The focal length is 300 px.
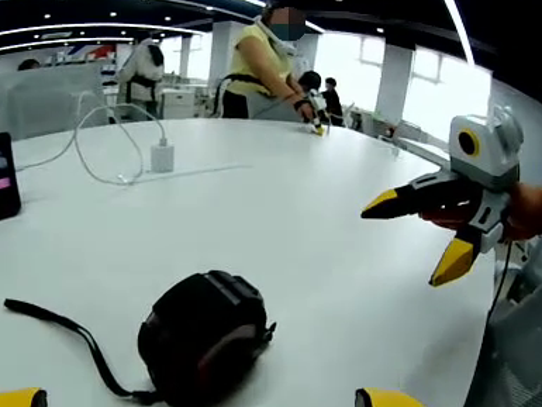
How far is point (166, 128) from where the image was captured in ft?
3.358

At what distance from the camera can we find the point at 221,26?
5773 millimetres

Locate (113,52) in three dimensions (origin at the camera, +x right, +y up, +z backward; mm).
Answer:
(-3295, 3632, -5507)

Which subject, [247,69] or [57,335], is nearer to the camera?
[57,335]

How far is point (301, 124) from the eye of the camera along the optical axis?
1.756 meters

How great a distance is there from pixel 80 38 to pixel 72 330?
736.5 cm

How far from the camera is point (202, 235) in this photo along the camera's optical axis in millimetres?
387

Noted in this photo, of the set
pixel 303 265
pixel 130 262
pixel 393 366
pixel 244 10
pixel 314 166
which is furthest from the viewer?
pixel 244 10

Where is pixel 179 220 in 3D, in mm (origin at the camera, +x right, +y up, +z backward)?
(-130, -23, -413)

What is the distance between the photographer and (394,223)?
592 millimetres

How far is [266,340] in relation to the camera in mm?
227

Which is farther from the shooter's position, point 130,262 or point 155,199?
point 155,199

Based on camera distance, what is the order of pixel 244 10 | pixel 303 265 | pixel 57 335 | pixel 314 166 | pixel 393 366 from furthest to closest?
pixel 244 10
pixel 314 166
pixel 303 265
pixel 393 366
pixel 57 335

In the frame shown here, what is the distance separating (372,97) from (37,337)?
6292 mm

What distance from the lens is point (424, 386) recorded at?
0.224 meters

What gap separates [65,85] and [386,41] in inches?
233.58

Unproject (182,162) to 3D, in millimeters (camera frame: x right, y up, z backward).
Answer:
(-200, 98, -664)

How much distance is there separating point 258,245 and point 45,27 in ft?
22.223

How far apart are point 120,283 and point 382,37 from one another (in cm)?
649.2

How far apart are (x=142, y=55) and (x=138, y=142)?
1967 mm

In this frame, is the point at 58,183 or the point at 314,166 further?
the point at 314,166

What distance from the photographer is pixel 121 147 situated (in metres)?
0.731

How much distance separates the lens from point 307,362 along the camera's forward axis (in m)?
0.232
